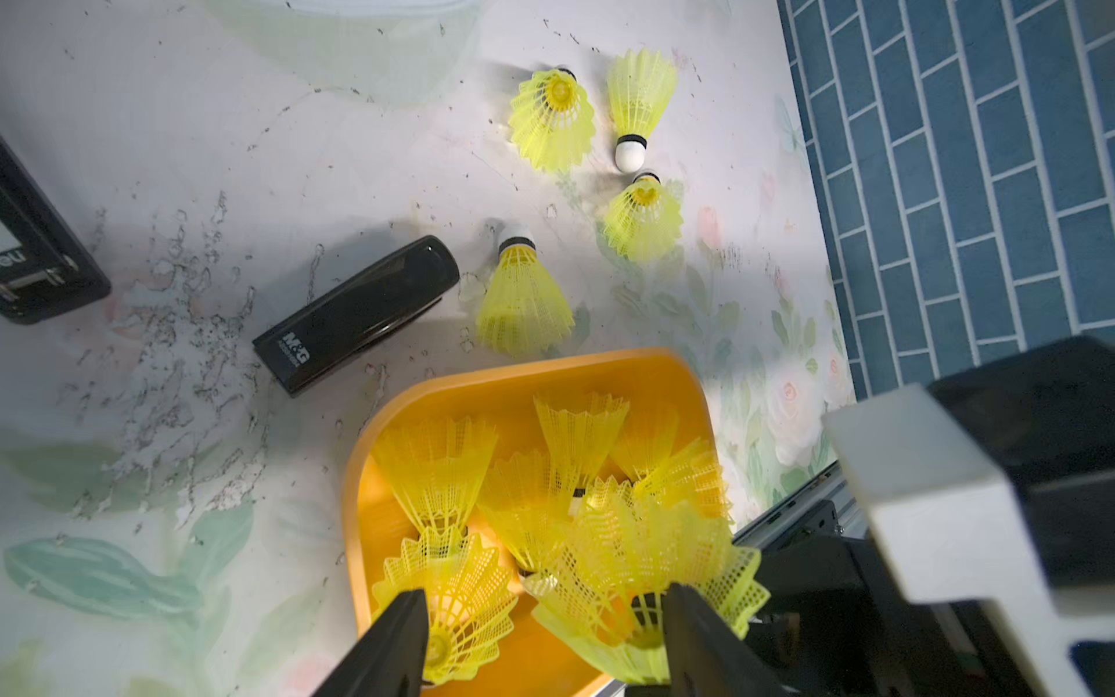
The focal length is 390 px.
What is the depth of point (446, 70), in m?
0.274
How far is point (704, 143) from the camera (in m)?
0.451
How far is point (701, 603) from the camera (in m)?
0.082
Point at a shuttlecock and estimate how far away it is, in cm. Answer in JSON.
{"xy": [644, 76], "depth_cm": 32.8}
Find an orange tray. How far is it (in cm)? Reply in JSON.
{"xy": [536, 666], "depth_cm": 21.6}
